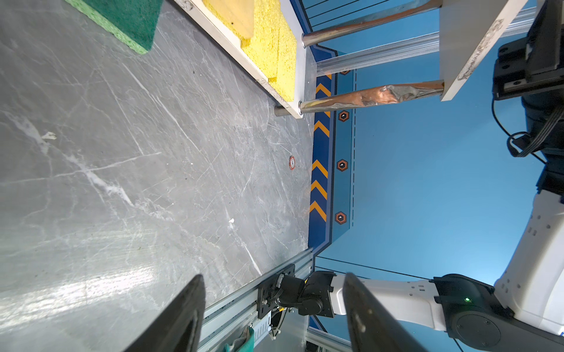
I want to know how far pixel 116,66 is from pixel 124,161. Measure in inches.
Approx. 3.5 inches.

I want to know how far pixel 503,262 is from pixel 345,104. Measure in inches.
Approx. 25.2 inches.

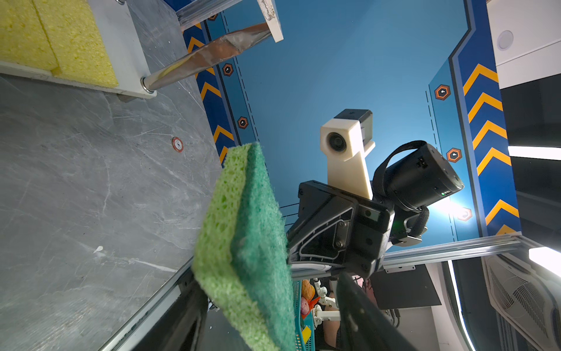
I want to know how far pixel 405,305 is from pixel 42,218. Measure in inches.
Approx. 44.2 inches.

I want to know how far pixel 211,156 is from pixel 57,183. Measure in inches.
Approx. 17.0 inches.

